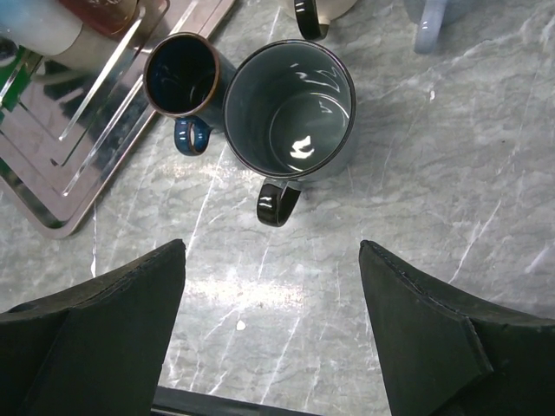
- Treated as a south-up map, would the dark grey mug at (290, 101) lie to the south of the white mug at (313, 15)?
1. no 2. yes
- 1
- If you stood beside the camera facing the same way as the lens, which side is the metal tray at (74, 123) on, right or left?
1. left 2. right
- 1
